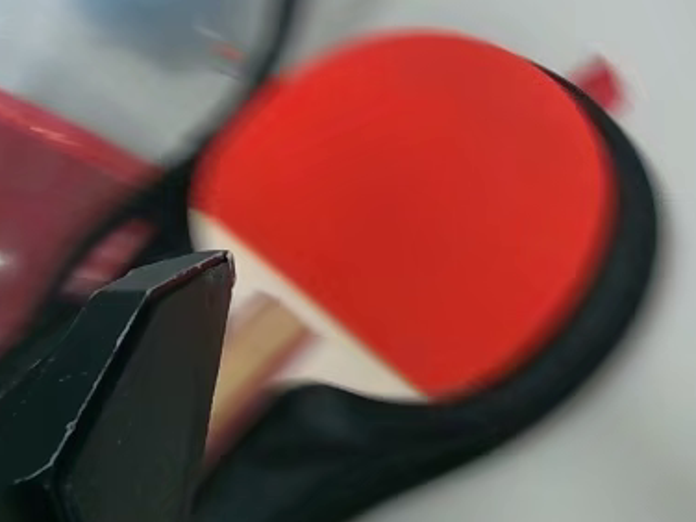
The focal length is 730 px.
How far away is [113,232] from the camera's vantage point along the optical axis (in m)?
0.280

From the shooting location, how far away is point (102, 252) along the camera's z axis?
0.276m

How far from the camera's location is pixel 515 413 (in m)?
0.243

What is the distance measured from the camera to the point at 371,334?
0.832 feet

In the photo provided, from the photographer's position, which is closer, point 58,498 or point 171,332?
point 58,498

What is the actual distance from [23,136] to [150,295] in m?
0.252

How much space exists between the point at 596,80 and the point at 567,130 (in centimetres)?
4.3

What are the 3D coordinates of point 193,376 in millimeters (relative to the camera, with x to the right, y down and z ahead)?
(-18, 14, 90)

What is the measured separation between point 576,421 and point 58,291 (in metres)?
0.188

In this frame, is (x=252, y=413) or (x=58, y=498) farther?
(x=252, y=413)

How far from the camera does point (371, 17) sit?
1.087 feet

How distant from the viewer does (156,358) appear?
78 mm

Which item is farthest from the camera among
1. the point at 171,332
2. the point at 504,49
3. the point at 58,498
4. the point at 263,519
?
the point at 504,49

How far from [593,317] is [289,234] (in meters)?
0.112

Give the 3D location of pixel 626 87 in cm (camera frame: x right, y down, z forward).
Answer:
(12.2, -7.6, 31.0)

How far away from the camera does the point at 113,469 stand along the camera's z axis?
0.069 meters

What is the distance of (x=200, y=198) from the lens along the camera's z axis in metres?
0.275

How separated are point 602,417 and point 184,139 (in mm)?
194

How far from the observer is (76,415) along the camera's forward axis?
65mm

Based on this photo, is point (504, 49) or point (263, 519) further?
point (504, 49)

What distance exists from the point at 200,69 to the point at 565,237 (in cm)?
17.3

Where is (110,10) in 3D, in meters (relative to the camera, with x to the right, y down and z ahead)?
(-0.099, -0.105, 0.302)

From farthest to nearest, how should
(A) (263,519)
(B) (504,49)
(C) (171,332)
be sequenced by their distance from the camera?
1. (B) (504,49)
2. (A) (263,519)
3. (C) (171,332)
